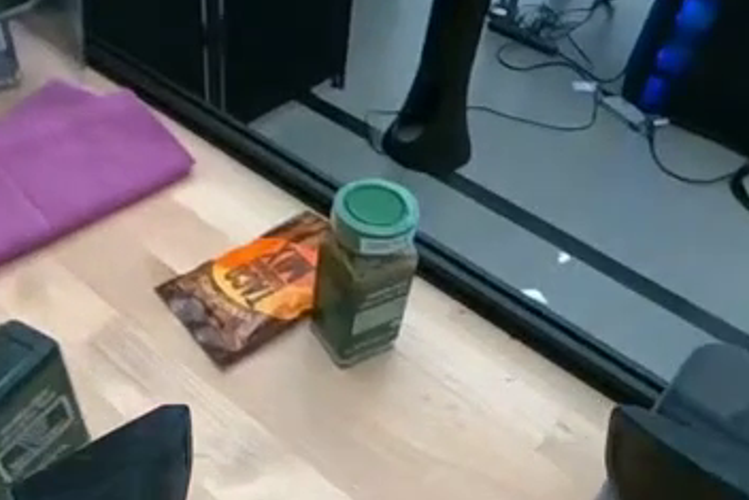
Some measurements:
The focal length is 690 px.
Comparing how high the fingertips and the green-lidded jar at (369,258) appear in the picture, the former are lower.
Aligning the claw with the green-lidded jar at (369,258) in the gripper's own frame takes 0.8 centimetres right and 4.2 centimetres down.
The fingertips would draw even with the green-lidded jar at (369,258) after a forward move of 24.5 centimetres.
